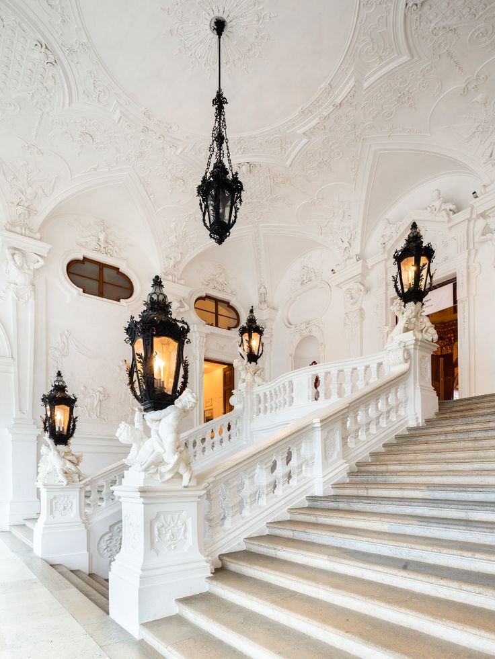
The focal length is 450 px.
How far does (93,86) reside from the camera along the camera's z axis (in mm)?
8797

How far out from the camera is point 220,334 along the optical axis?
13.8 metres

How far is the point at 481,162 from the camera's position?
925 centimetres

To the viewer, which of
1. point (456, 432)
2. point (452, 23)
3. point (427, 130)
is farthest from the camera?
point (427, 130)

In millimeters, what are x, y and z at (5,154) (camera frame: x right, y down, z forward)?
(-5255, -3790, 9812)

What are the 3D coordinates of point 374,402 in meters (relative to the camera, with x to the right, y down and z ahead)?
(1.62, 0.93, 5.77)

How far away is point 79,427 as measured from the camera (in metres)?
10.4

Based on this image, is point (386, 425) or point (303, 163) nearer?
point (386, 425)

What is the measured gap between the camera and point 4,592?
14.7 feet

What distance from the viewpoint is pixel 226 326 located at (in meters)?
14.3

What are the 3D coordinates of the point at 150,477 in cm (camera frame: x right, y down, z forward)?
(-75, 116, 352)

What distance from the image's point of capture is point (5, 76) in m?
8.32

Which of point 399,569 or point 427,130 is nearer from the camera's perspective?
point 399,569

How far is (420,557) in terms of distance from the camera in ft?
10.3

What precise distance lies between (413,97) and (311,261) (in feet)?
18.7

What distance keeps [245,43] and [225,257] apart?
678 cm

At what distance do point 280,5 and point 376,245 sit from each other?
6.05 m

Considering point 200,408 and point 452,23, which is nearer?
point 452,23

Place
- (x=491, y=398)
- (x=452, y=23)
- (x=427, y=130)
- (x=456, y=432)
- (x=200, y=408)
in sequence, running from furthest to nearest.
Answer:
(x=200, y=408) → (x=427, y=130) → (x=452, y=23) → (x=491, y=398) → (x=456, y=432)

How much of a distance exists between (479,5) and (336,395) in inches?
263

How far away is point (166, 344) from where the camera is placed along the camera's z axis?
3.79 meters

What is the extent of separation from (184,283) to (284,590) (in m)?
10.7

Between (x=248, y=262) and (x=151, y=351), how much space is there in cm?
1113
